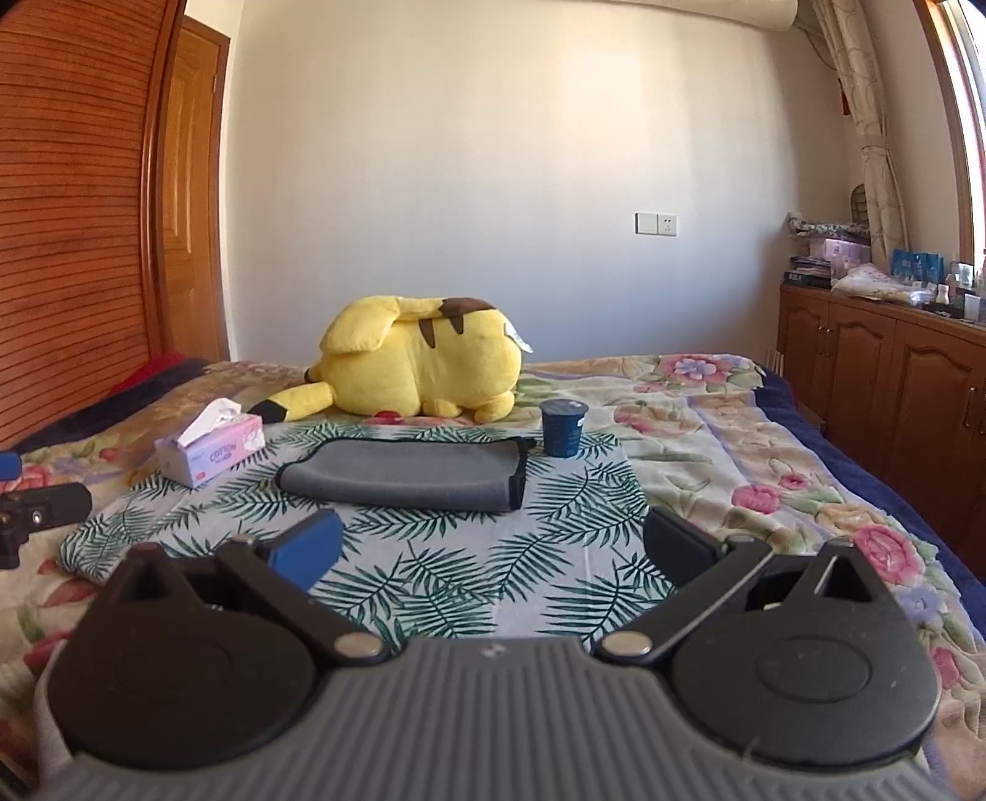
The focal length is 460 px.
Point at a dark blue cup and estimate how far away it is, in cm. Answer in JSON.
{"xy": [562, 415], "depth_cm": 58.6}
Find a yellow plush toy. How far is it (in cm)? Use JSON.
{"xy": [408, 357], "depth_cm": 79.5}
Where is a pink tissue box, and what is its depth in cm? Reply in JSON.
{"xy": [190, 466], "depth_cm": 48.1}
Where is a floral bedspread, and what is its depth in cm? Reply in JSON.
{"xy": [707, 455], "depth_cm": 63.6}
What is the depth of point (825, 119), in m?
1.304
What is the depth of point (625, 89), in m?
1.424
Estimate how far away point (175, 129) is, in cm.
127.2
